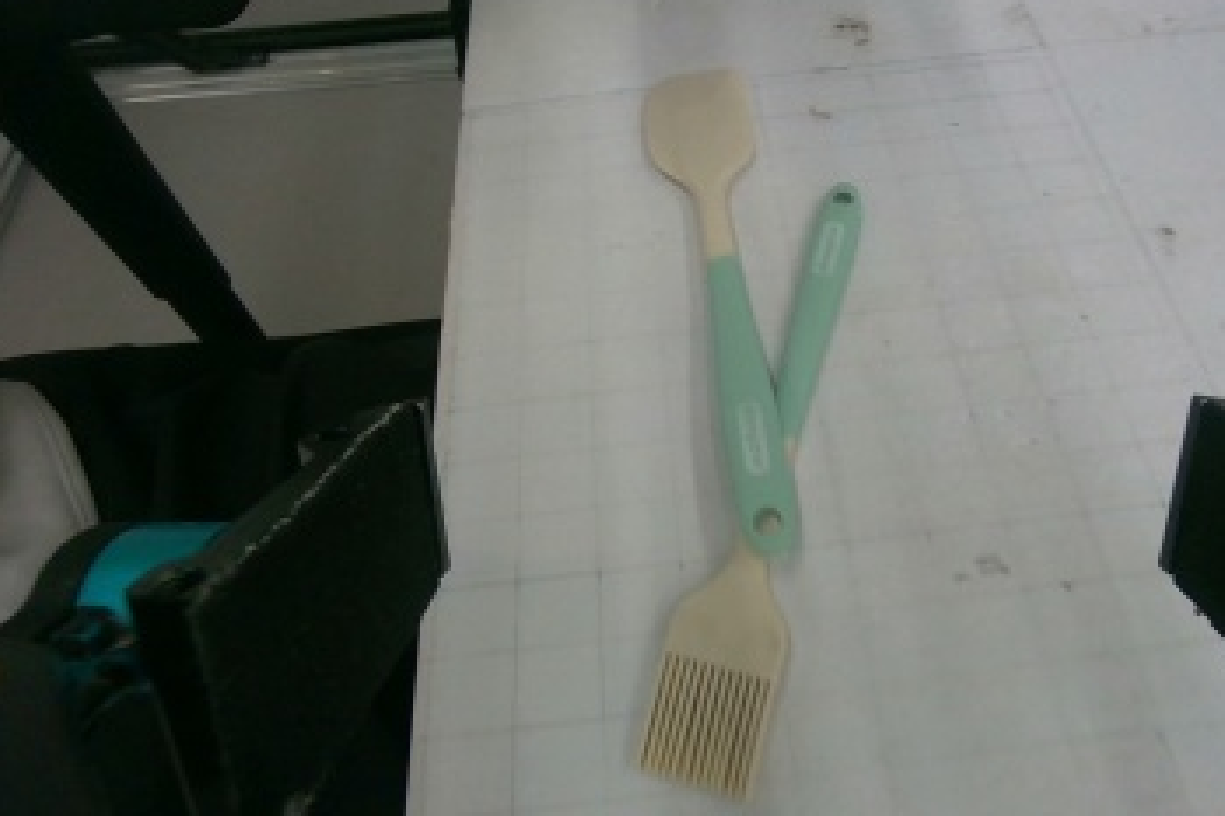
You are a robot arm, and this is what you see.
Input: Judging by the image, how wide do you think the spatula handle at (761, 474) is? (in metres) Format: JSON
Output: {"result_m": 0.017}
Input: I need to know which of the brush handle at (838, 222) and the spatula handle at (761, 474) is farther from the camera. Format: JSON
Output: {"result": "brush handle"}
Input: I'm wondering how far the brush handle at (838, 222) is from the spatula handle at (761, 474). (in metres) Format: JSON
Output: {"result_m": 0.102}
